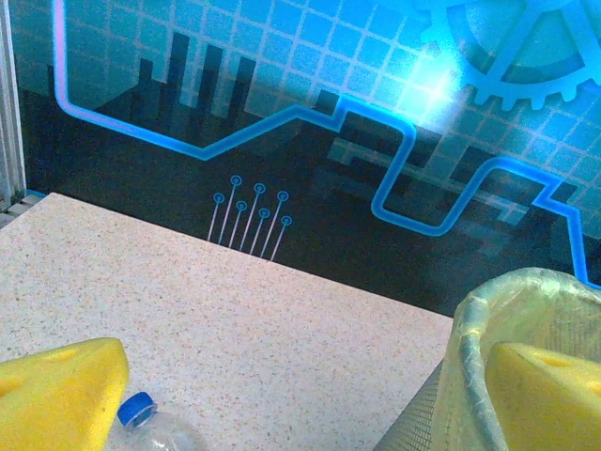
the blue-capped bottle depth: 325 mm
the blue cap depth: 334 mm
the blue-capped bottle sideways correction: 138 mm to the left
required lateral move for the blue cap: left
